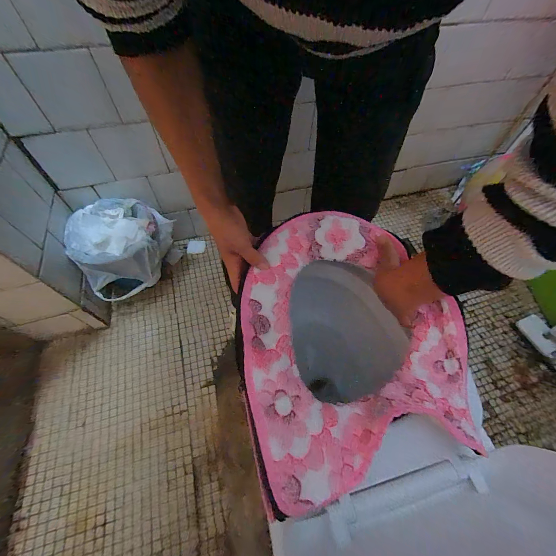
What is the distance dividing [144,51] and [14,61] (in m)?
0.486

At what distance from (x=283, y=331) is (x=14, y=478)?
81.6cm

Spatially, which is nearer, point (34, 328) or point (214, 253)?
point (34, 328)

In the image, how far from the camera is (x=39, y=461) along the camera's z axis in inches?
25.80

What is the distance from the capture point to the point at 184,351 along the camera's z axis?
0.819 metres

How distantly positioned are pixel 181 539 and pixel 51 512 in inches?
12.54

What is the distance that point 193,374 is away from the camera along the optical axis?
0.784 metres

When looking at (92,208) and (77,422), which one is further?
(92,208)

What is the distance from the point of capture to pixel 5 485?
62.2cm

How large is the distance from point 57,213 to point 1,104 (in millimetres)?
259

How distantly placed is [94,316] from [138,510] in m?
0.529

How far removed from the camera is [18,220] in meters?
0.587

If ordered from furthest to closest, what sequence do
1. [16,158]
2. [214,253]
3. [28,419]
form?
[214,253]
[28,419]
[16,158]

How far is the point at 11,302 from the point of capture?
62.3 cm

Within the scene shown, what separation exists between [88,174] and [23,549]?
909 millimetres

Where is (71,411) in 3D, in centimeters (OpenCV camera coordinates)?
(-57.7, 37.3, 72.2)

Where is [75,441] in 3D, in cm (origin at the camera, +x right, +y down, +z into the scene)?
(-53.6, 43.3, 68.4)

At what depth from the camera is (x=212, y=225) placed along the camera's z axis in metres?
0.374

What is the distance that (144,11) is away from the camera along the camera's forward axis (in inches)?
9.01

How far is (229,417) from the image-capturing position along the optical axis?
729 millimetres

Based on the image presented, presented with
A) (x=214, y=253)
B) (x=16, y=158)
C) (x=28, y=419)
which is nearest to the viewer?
(x=16, y=158)

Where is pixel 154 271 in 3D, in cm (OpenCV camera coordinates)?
(-39.1, -2.2, 81.6)
